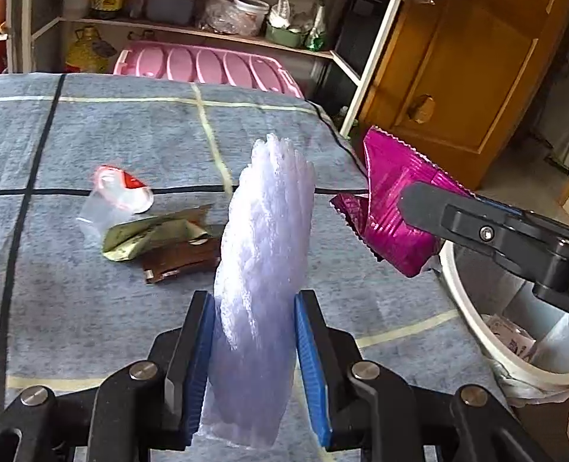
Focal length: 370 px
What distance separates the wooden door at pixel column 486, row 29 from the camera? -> Around 105.2 cm.
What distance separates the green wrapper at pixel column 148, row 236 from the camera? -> Around 22.3 cm.
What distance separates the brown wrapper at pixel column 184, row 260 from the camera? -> Around 22.9 cm.
